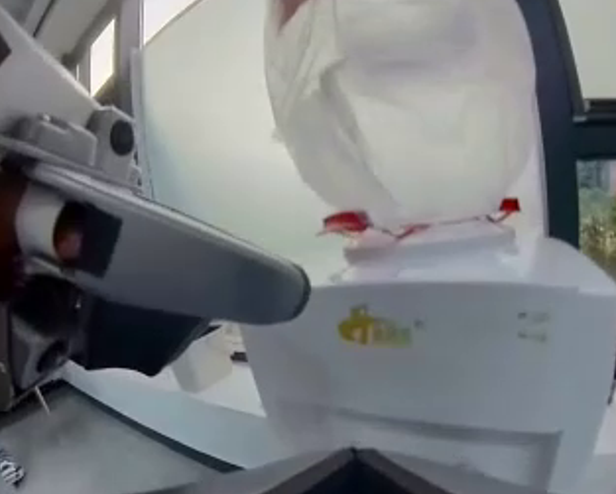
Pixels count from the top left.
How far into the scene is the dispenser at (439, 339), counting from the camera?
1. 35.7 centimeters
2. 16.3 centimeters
2. 16.3 centimeters
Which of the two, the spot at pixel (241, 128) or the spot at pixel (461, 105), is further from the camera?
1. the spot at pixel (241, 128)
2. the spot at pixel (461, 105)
1. the spot at pixel (241, 128)
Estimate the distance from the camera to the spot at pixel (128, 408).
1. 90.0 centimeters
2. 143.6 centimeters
2. 143.6 centimeters
